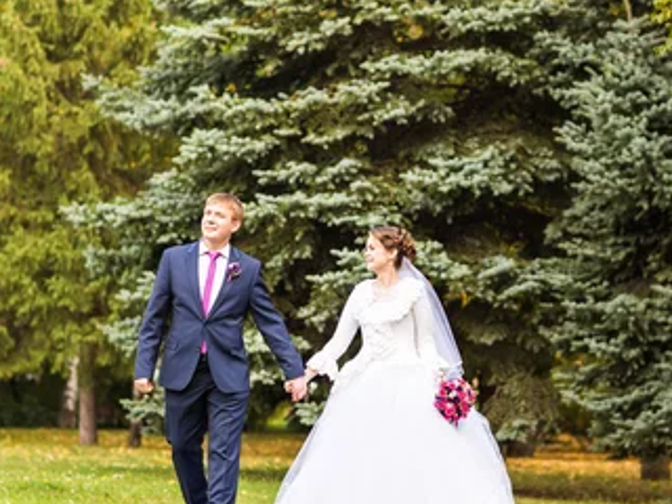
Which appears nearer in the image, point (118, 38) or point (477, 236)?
point (477, 236)

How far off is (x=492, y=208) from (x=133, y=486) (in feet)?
18.1

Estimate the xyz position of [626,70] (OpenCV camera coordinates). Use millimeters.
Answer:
(3039, -1898, 17604)

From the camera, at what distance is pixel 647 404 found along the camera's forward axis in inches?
695

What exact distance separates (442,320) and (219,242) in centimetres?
171

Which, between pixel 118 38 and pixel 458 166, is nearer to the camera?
pixel 458 166

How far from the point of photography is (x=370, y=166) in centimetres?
1862

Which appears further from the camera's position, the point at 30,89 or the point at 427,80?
the point at 30,89

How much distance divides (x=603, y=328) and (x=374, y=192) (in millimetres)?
2827

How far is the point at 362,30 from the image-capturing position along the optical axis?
1910cm

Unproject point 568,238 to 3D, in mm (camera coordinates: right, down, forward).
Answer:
(2624, -154, 19081)

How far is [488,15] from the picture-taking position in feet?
59.5

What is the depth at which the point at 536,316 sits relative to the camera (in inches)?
724

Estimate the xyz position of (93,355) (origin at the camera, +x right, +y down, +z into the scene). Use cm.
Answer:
(-385, 165, 2709)

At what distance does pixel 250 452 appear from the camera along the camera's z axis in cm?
3059

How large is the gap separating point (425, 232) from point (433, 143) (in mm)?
983

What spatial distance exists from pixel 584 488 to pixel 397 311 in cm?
1181

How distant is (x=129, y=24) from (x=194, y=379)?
56.0 feet

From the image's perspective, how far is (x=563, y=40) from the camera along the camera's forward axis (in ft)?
60.1

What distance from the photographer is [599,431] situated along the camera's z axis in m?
18.0

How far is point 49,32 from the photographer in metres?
26.2
